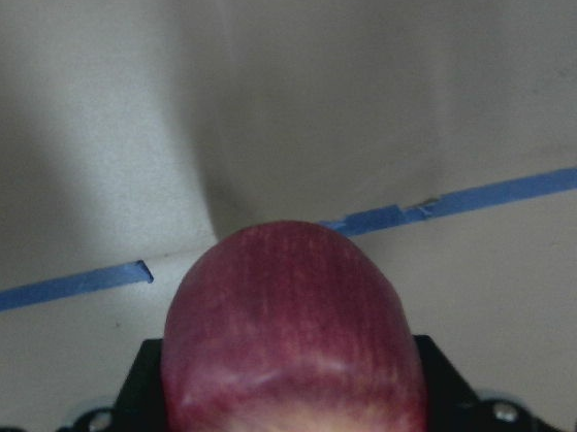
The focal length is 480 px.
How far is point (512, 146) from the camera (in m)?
0.174
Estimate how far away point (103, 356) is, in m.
0.213
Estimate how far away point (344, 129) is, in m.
0.169
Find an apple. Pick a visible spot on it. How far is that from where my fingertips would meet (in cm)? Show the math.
Where the fingertips would meet: at (284, 358), depth ~ 16.0 cm
Apple: at (289, 338), depth ~ 11.8 cm
Ahead = object depth - fingertip depth = 11.8 - 16.0 = -4.2 cm
Right of the fingertips ~ -0.2 cm
Down from the fingertips ~ -2.0 cm
Distance = sqrt(ahead**2 + right**2 + down**2) = sqrt((-4.2)**2 + (-0.2)**2 + (-2.0)**2) = 4.7 cm
